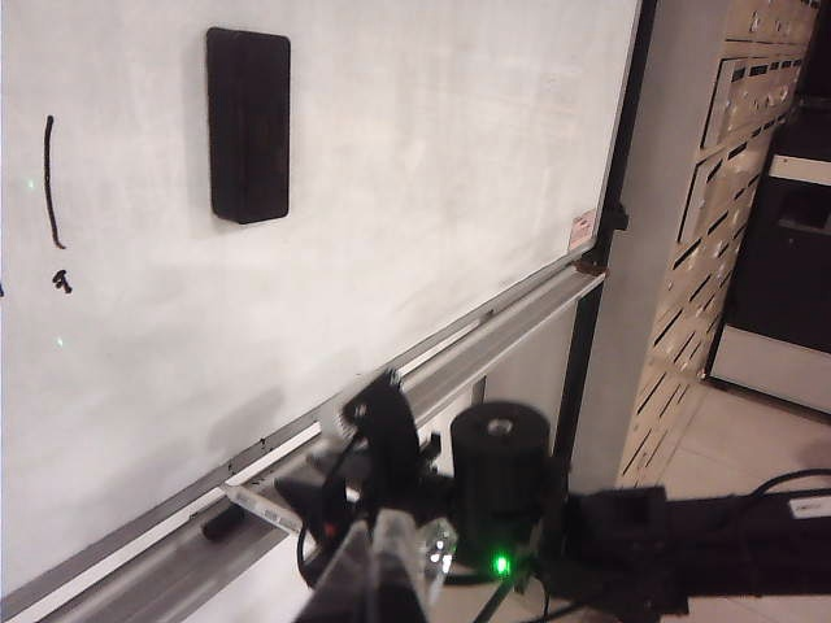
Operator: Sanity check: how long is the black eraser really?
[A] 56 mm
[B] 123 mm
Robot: B
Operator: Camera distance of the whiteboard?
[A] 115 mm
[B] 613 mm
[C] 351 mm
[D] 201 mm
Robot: B
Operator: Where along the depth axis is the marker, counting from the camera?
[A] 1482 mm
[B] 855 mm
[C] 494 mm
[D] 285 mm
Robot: C
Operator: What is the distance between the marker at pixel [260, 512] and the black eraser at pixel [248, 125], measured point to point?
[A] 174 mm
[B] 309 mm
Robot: B
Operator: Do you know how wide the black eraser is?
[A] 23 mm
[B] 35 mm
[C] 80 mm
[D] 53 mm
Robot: D
